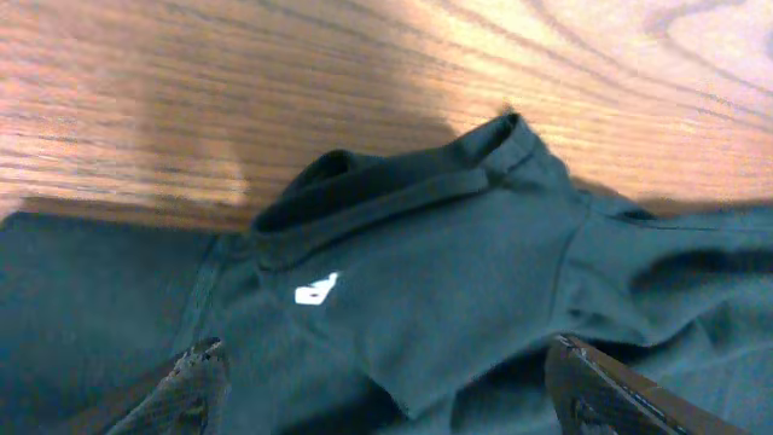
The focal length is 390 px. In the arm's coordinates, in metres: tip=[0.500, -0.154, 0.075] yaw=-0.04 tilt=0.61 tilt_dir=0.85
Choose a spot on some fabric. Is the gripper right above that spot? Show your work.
Fabric: at (387, 351)
Going straight down, the gripper lands at: (318, 303)
Gap right in the image ≈ 0.028 m
Gap up in the image ≈ -0.021 m
Image right, in the arm's axes = (cos(yaw), sin(yaw)) = (cos(-0.04), sin(-0.04)) = (0.999, -0.040)
Image up, in the arm's axes = (-sin(yaw), cos(yaw)) = (0.040, 0.999)
Move = gap right * image right + gap up * image up = 0.028 * (0.999, -0.040) + (-0.021) * (0.040, 0.999) = (0.027, -0.022) m
New position = tip + move = (0.500, -0.154) + (0.027, -0.022) = (0.527, -0.176) m
Distance to move = sqrt(0.027^2 + (-0.022)^2) = 0.035 m
Lined up (within 0.02 m)? 0.035 >= 0.02, so no
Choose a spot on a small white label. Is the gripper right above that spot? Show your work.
Small white label: at (317, 290)
Going straight down, the gripper lands at: (318, 303)
Gap right in the image ≈ -0.001 m
Gap up in the image ≈ 0.005 m
Image right, in the arm's axes = (cos(yaw), sin(yaw)) = (cos(-0.04), sin(-0.04)) = (0.999, -0.040)
Image up, in the arm's axes = (-sin(yaw), cos(yaw)) = (0.040, 0.999)
Move = gap right * image right + gap up * image up = -0.001 * (0.999, -0.040) + 0.005 * (0.040, 0.999) = (-0.001, 0.005) m
New position = tip + move = (0.500, -0.154) + (-0.001, 0.005) = (0.499, -0.149) m
Distance to move = sqrt((-0.001)^2 + 0.005^2) = 0.005 m
Lined up (within 0.02 m)? 0.005 < 0.02, so yes
